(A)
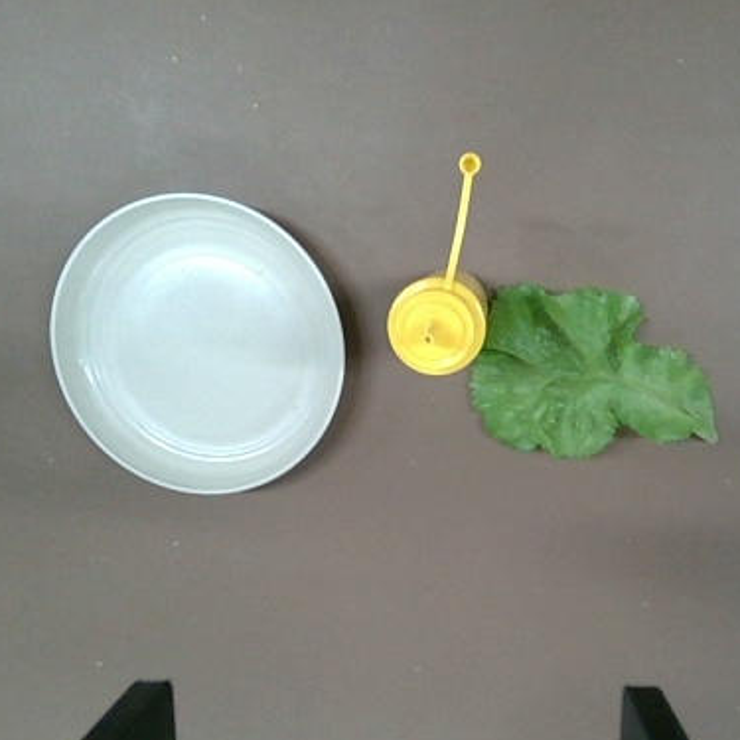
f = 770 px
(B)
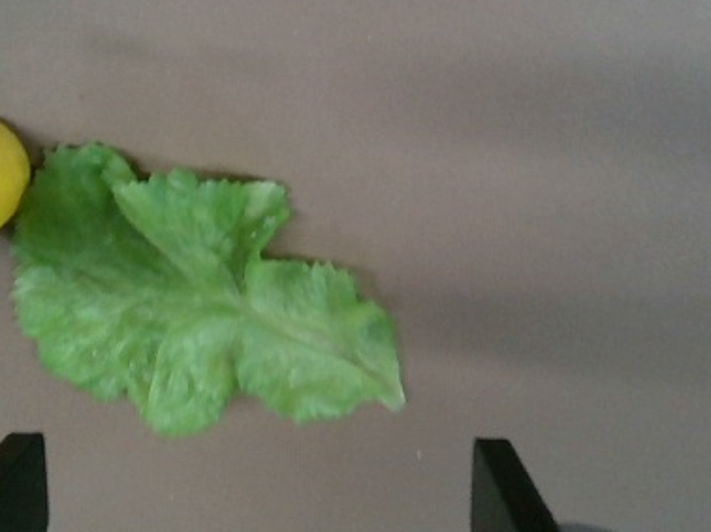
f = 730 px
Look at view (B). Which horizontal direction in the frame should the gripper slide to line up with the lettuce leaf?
Left
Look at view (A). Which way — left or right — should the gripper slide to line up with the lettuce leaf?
Right
